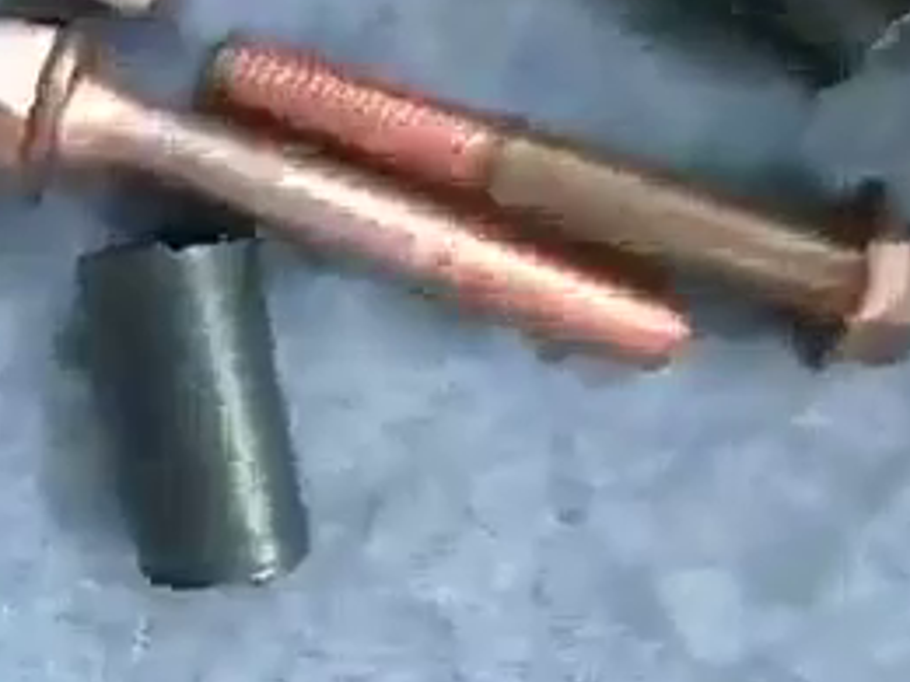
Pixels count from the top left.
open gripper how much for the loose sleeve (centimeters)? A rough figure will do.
2 cm
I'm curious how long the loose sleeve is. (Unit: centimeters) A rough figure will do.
4 cm
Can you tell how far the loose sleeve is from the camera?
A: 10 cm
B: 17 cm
B
